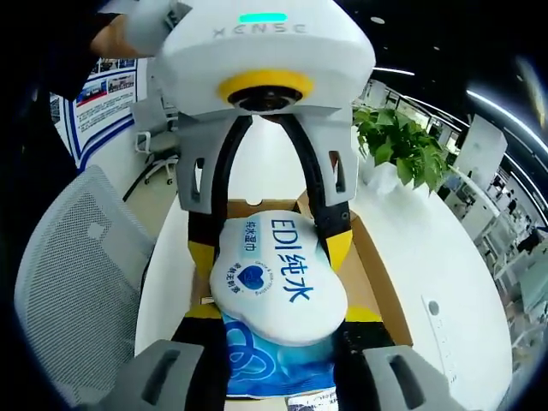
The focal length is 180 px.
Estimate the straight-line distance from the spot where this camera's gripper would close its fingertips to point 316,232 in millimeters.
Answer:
49

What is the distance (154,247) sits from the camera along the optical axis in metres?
0.302

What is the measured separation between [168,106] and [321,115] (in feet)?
8.221

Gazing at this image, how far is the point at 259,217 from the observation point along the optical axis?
0.133 meters

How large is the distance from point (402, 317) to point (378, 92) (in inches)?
280.07

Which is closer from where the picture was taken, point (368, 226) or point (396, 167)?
point (368, 226)

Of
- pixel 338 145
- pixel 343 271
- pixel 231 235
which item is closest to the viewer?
pixel 338 145

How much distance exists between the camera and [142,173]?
160.3 cm

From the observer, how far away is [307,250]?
0.369 feet

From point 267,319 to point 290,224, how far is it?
73 mm

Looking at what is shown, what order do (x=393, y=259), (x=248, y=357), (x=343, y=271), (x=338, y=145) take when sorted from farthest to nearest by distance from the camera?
(x=393, y=259) > (x=343, y=271) > (x=338, y=145) > (x=248, y=357)

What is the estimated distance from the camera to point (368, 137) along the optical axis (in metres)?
0.499

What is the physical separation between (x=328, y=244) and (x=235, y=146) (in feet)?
0.289

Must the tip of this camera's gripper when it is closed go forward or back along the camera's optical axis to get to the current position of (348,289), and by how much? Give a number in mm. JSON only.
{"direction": "forward", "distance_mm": 154}

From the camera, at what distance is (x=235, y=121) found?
8.3 cm

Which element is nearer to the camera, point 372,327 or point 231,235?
point 372,327

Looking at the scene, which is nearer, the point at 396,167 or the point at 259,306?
the point at 259,306

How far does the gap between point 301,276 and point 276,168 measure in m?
0.527

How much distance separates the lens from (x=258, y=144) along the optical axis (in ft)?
2.362

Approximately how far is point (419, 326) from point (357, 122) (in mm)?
611

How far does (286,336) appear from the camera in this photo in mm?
69

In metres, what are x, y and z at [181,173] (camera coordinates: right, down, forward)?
(-0.062, -0.029, 0.095)

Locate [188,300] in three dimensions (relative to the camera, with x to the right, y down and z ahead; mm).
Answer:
(-153, 128, 245)

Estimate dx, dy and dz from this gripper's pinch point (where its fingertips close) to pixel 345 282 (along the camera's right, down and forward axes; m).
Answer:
(0.098, 0.053, 0.162)

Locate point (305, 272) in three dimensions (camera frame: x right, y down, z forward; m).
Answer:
(0.012, 0.029, 0.098)

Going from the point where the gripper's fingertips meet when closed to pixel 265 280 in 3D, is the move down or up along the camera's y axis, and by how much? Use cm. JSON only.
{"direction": "up", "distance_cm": 2.4}

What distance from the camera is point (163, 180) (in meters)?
1.698
